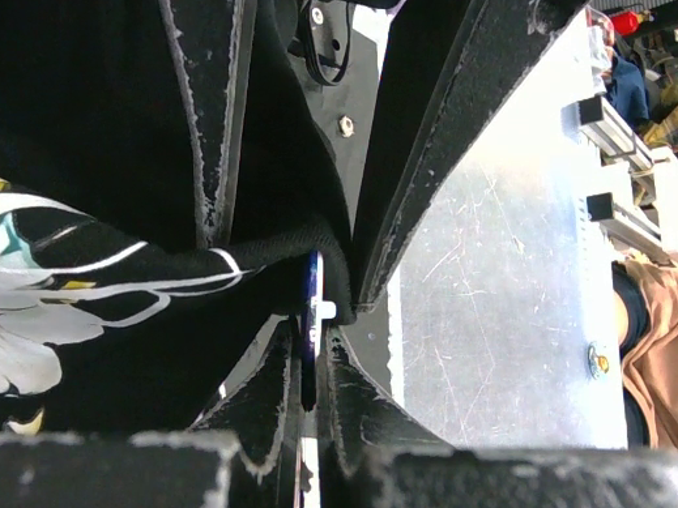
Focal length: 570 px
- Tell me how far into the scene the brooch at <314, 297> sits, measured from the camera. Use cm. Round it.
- approx. 12 centimeters
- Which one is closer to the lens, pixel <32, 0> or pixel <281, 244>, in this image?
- pixel <281, 244>
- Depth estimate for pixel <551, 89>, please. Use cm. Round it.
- approx. 59 centimeters
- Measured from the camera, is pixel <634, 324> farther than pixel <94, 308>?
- yes
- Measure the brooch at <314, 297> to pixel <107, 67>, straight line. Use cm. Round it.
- approx. 11 centimeters
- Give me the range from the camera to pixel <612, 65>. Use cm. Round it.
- approx. 123 centimeters
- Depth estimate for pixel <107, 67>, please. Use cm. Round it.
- approx. 18 centimeters
